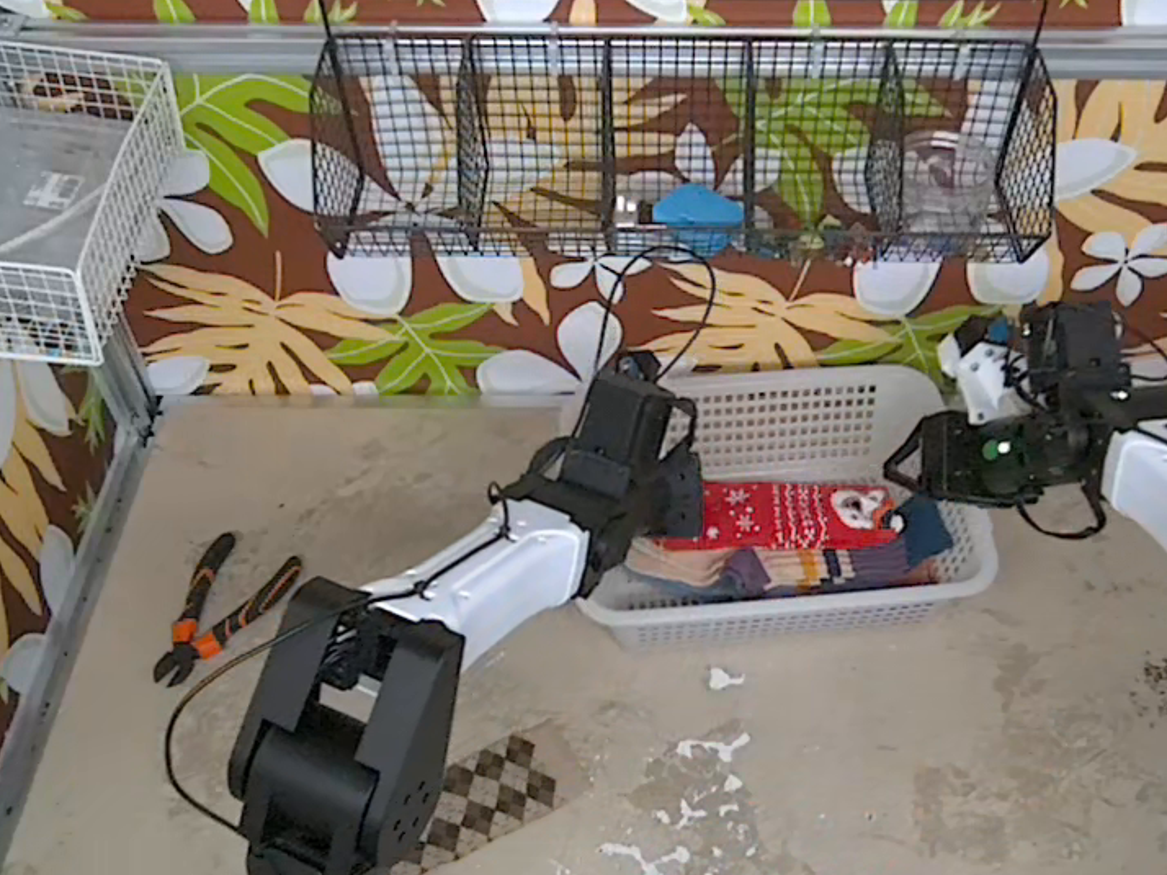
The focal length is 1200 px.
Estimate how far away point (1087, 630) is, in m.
1.063
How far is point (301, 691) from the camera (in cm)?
59.9
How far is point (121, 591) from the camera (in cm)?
109.6
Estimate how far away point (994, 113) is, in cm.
97.0
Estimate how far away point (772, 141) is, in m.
1.000
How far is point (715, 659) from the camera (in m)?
1.036
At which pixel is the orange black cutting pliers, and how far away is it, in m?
(285, 573), 1.074 m
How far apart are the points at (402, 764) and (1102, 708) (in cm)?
65.7
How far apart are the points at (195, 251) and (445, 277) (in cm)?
23.3
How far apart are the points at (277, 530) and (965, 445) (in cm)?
63.4
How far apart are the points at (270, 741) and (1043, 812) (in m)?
0.625
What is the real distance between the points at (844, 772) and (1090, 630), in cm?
27.4
